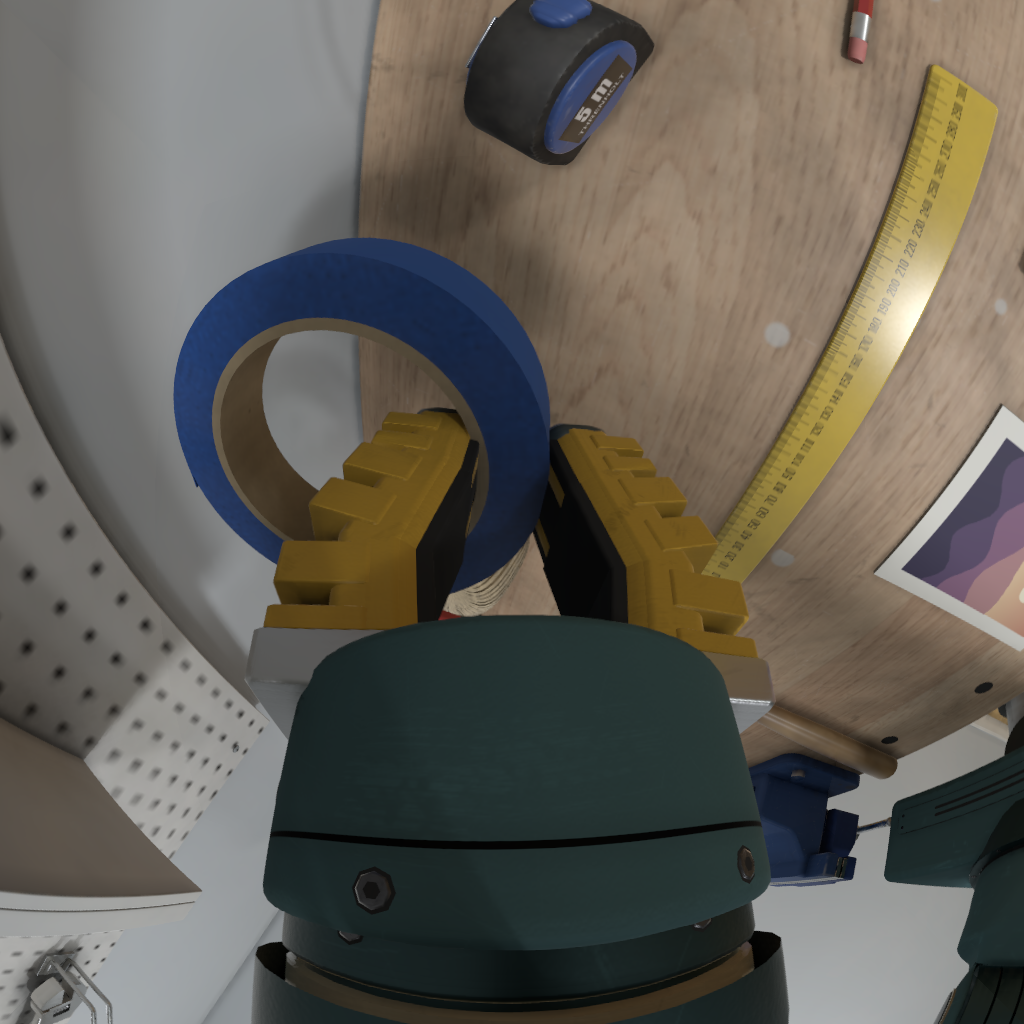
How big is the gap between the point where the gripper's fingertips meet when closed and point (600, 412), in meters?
0.14

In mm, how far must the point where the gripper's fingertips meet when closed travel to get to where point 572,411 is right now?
143

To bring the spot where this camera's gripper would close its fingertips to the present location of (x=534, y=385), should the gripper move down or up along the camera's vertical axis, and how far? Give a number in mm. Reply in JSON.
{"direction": "up", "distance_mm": 23}

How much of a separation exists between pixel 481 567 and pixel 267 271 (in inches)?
3.92

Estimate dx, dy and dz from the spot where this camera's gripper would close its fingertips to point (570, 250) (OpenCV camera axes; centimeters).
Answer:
(2.8, -11.6, 6.9)

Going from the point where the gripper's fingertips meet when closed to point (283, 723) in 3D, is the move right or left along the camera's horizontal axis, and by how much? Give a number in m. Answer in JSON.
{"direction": "left", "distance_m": 0.035}

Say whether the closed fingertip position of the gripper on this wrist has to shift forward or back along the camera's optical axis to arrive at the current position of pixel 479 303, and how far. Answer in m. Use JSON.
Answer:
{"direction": "back", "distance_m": 0.026}

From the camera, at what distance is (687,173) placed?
0.14m

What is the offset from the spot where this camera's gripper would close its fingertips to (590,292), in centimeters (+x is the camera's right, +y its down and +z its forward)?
(3.8, -9.9, 8.0)

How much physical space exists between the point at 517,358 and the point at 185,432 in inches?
3.95

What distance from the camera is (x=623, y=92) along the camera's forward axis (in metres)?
0.12

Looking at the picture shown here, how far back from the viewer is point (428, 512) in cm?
8.4

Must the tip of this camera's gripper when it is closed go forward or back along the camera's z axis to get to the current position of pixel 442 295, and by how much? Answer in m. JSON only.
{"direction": "back", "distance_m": 0.034}

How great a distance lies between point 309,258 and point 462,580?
10.1 cm

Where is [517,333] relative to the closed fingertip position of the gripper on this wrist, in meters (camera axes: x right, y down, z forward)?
(0.002, -0.037, -0.014)

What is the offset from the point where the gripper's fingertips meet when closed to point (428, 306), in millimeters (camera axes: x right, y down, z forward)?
(-16, -37, -32)

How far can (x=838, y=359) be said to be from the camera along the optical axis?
0.520 ft

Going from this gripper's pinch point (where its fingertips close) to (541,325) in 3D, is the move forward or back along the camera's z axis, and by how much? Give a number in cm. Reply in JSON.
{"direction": "forward", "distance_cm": 10.3}

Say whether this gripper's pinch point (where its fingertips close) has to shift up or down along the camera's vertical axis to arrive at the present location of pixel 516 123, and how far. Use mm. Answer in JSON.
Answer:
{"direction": "up", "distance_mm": 120}

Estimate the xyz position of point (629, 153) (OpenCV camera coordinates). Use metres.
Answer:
(0.050, -0.151, 0.145)
